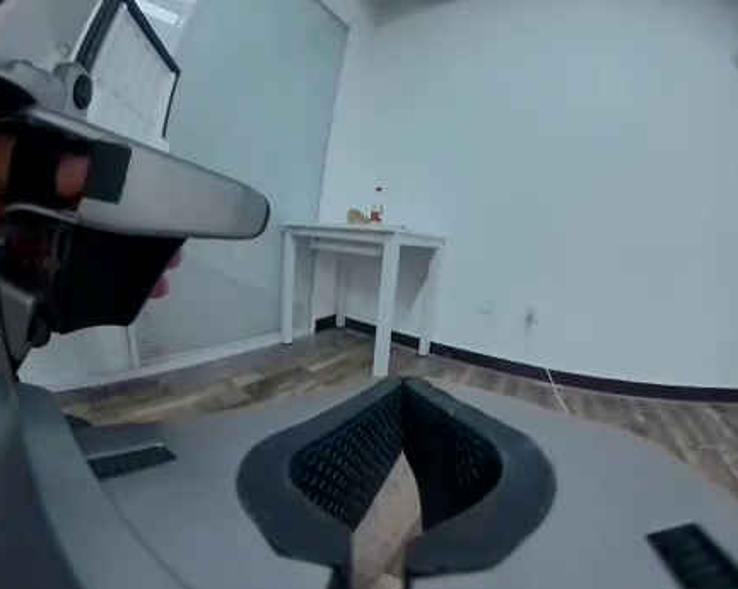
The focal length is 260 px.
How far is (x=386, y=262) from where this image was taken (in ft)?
3.630

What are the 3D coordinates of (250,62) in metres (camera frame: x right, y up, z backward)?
(-0.710, 1.228, -1.024)

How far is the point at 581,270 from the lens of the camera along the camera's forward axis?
1079 millimetres

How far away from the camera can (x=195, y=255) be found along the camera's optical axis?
45.95 inches

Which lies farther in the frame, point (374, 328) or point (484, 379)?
point (374, 328)

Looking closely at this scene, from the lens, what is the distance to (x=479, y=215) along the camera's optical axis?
53.97 inches

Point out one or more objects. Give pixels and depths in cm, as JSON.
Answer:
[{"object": "white side table", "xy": [363, 239], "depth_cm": 116.4}]

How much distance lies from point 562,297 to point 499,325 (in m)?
0.390

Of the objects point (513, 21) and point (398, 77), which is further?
point (398, 77)

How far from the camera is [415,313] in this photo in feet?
5.611

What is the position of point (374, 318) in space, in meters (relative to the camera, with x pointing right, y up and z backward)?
(0.042, -0.178, -1.920)

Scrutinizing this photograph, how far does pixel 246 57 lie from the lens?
39.24 inches

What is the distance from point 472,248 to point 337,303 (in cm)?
112.9

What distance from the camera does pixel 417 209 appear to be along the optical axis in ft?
5.261

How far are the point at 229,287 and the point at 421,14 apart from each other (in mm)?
2471

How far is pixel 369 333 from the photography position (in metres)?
1.958

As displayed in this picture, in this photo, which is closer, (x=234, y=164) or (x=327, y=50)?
(x=234, y=164)

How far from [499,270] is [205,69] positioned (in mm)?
1907
